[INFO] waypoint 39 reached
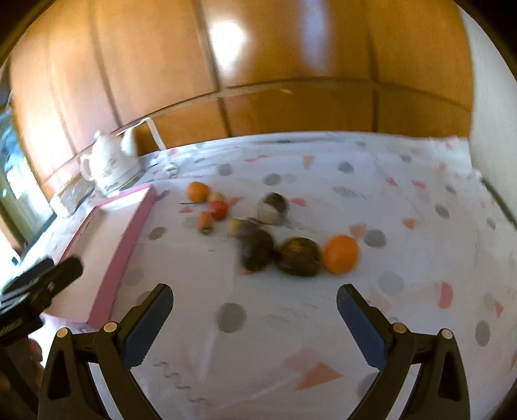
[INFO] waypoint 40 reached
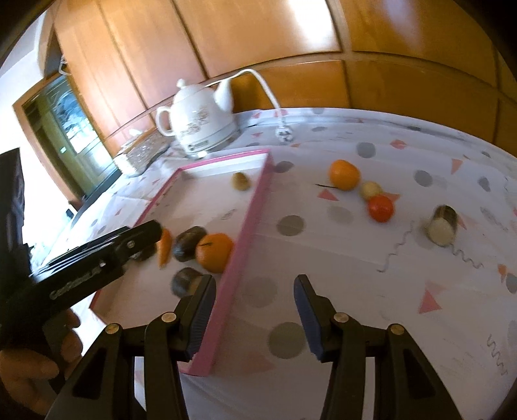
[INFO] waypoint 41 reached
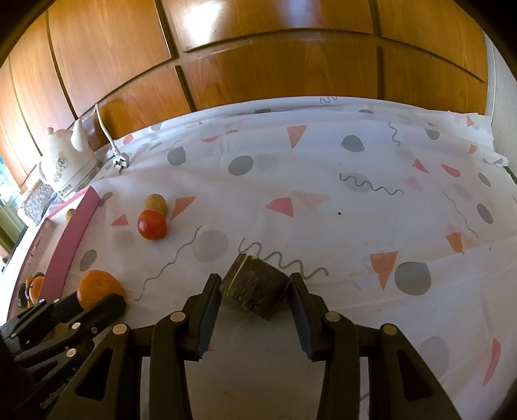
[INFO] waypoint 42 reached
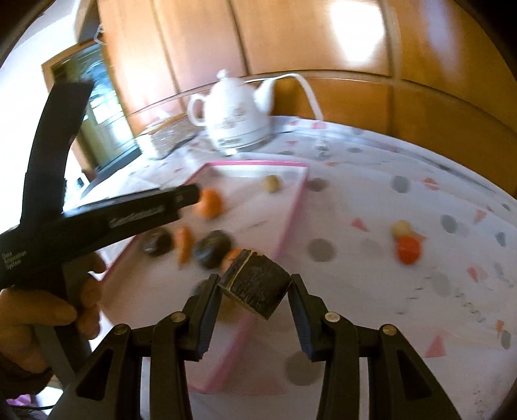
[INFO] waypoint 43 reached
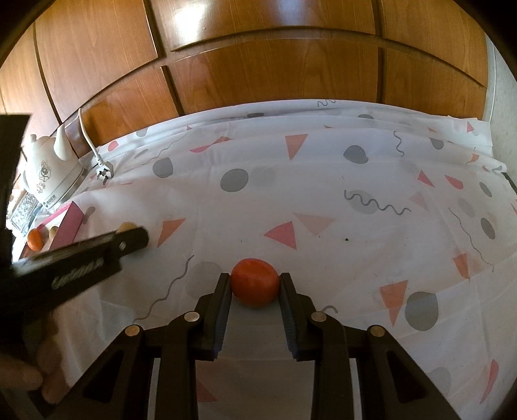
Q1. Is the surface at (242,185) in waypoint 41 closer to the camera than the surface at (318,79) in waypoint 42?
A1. Yes.

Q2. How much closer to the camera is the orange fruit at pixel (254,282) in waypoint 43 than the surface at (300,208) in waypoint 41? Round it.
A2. 6 cm.

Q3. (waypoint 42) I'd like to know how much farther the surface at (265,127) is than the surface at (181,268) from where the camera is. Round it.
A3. 21 cm.

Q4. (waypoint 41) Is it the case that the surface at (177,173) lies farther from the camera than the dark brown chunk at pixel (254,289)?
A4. Yes.

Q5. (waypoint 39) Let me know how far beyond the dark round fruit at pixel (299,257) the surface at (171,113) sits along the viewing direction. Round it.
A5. 30 cm.

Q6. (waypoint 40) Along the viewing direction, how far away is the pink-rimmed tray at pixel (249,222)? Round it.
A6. 20 cm.

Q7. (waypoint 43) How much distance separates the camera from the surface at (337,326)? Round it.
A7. 7 cm.

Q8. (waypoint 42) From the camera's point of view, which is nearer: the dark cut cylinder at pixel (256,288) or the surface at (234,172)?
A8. The dark cut cylinder at pixel (256,288).

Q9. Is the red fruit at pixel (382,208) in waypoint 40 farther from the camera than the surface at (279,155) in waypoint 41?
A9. No.

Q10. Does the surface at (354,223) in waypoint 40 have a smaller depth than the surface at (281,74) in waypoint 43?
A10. Yes.

